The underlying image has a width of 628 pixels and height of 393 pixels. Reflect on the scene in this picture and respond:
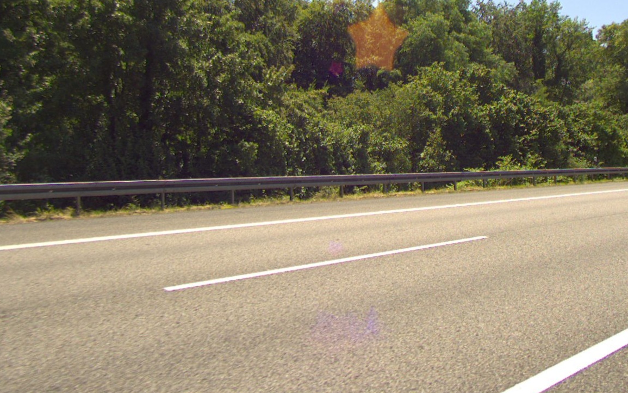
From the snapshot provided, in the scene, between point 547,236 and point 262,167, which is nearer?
point 547,236

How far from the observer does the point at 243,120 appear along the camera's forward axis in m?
18.9

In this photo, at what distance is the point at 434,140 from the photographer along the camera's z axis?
1025 inches

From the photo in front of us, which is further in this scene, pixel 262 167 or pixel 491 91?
pixel 491 91

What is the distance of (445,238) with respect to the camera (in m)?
9.00

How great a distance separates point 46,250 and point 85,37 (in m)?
11.0

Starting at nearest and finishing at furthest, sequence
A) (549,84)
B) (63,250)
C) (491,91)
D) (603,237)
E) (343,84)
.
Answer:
(63,250) → (603,237) → (491,91) → (343,84) → (549,84)

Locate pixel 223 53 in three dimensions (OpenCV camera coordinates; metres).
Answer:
(-3.26, -4.97, 19.27)

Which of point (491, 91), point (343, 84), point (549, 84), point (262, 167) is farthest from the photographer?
point (549, 84)

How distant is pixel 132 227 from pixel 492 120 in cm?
2326

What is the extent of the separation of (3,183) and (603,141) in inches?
1318

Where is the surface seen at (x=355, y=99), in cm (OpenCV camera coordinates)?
(198, -448, 2550)

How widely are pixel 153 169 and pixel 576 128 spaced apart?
2877cm

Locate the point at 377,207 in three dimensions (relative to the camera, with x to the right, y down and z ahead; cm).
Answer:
(164, 26, 1386)

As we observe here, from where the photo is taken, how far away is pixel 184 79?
17.2 meters

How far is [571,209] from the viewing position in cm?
1346

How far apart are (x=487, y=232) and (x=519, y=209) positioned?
4439 mm

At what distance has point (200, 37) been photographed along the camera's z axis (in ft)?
62.4

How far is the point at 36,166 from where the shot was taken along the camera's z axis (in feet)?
54.0

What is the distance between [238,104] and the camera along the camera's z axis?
19.4 meters

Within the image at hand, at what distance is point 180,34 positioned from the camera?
689 inches

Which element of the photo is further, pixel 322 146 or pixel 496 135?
pixel 496 135

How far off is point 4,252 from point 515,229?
27.7 feet
